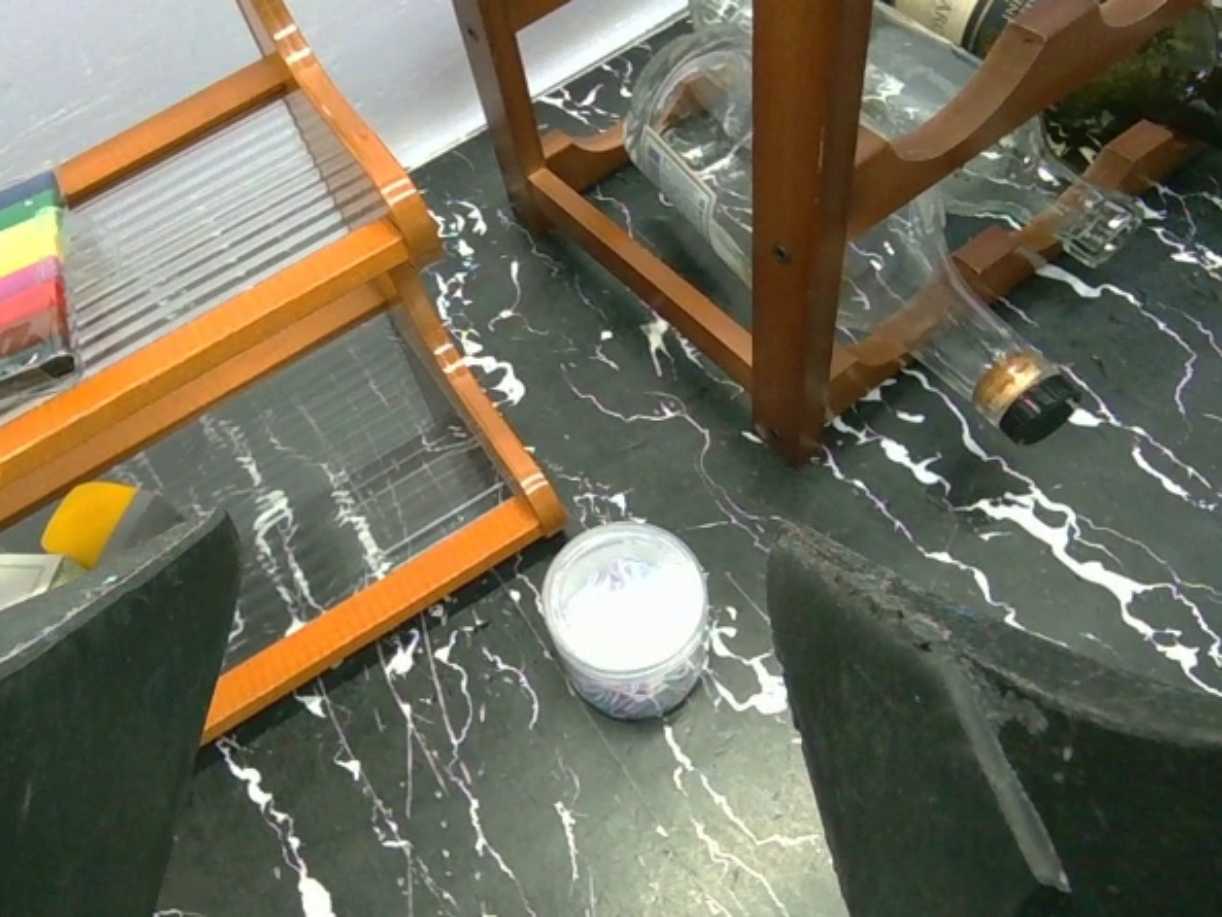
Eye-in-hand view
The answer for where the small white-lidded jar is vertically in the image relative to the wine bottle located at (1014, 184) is down.
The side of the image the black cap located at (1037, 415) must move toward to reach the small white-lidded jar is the left.
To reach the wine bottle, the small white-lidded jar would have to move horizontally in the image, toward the right.
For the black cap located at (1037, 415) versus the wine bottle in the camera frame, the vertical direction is down.
